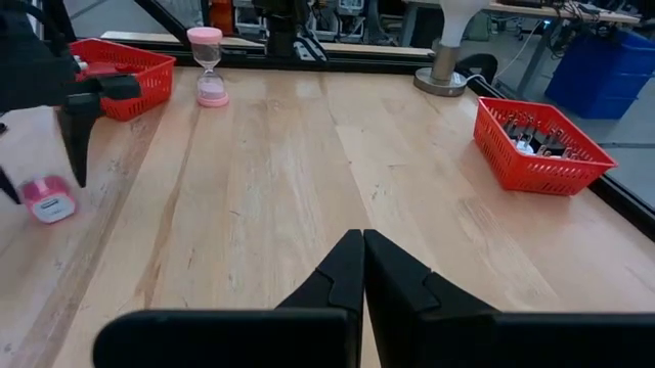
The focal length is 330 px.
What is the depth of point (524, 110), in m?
0.465
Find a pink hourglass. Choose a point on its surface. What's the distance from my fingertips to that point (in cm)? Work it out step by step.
Where the fingertips would meet: pixel (361, 242), depth ≈ 10.9 cm
Pink hourglass: pixel (206, 36), depth ≈ 42.7 cm
Forward = object depth - fingertip depth = 42.7 - 10.9 = 31.8 cm
Right of the fingertips ≈ -17.0 cm
Down from the fingertips ≈ -21.2 cm
Total distance = sqrt(forward^2 + right^2 + down^2) = sqrt(31.8^2 + (-17.0)^2 + (-21.2)^2) = 41.8 cm
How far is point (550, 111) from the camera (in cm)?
45.6
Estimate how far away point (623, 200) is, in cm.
37.9
